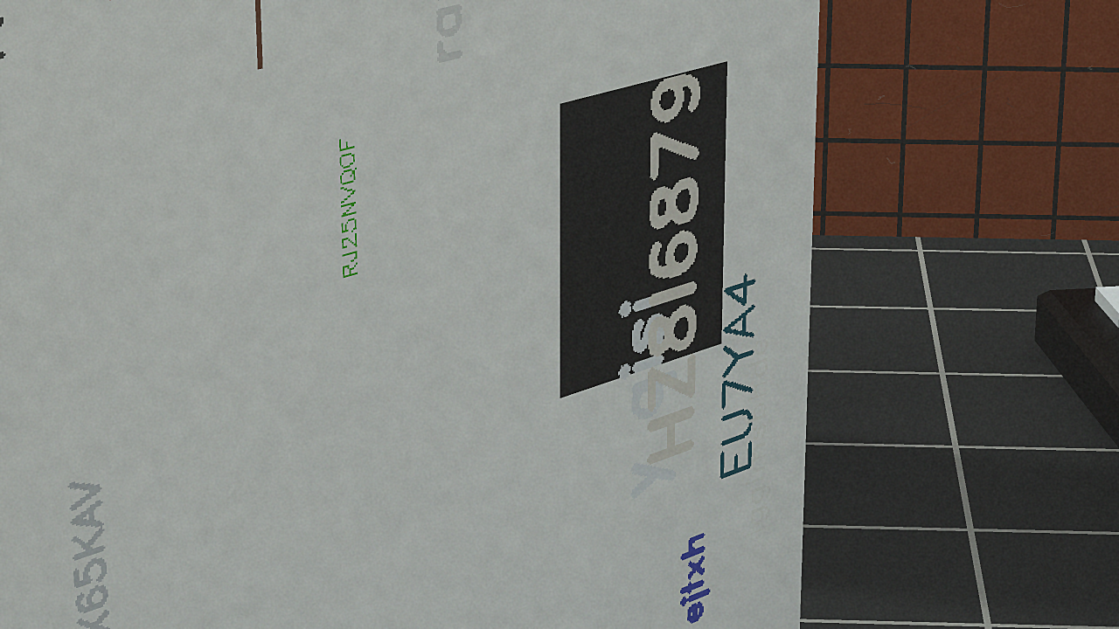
Input: What distance separates pixel (x=373, y=360) from the camera? Answer in inches. Return JSON.
Output: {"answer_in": 12.4}
Input: Depth to pixel (x=668, y=212), please. Answer in inches. Return JSON.
Output: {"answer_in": 13.4}
Input: Quick check: how far is pixel (x=935, y=612) from pixel (x=668, y=212)? Answer in inches. Return JSON.
Output: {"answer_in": 7.2}
Input: Would you say pixel (x=979, y=54) is behind pixel (x=657, y=592), depth-wise, from the camera's view? Return JSON.
Output: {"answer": true}
Input: Which is farther out, pixel (x=935, y=612) or pixel (x=360, y=249)? Return JSON.
Output: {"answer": "pixel (x=935, y=612)"}
Input: Let me know the depth of pixel (x=17, y=287). Answer in inches. Return JSON.
Output: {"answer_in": 11.1}
